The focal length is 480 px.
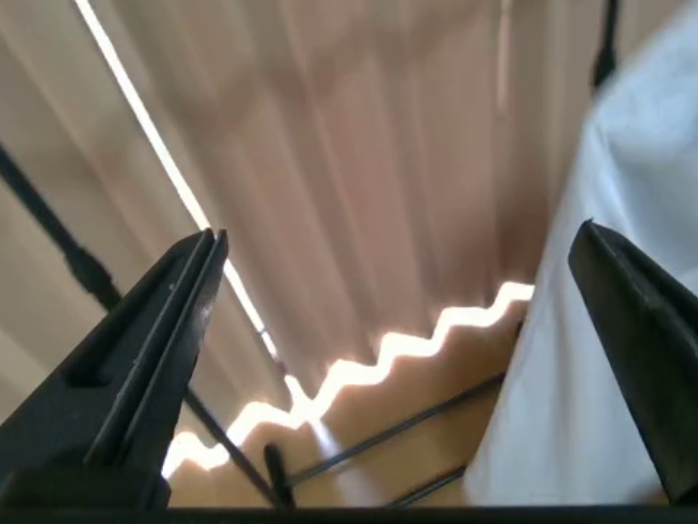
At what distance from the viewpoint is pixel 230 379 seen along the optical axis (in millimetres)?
1102

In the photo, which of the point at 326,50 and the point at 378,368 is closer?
the point at 326,50

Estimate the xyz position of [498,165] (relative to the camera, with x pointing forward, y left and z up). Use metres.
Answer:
(0.981, -0.311, 0.204)

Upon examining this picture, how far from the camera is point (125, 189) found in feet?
2.500

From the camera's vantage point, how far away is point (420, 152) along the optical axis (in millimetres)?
899

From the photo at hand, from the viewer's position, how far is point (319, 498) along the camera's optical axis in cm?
105.6

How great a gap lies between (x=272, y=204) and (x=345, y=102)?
8.77 inches

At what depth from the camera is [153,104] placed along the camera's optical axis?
27.42 inches

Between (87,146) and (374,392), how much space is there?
2.746 feet

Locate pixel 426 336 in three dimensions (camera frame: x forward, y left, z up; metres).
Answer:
(1.242, -0.204, -0.196)

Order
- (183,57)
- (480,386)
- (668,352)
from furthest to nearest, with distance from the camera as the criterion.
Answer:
(480,386)
(183,57)
(668,352)

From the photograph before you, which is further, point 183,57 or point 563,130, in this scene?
point 563,130

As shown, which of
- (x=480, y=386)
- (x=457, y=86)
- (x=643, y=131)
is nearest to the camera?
(x=643, y=131)

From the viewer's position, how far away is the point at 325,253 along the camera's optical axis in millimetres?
964

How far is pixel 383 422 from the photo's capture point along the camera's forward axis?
113.9 centimetres

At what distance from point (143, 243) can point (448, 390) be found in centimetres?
76.9

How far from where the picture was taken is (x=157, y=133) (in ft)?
2.367

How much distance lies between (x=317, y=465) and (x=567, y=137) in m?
0.929

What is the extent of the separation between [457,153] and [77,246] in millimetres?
688

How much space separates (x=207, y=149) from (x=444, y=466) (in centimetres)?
81.6

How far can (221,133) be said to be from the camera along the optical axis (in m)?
0.762

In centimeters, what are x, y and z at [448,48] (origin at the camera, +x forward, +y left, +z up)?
(80.8, -17.1, 36.9)

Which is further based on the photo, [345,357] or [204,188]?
[345,357]
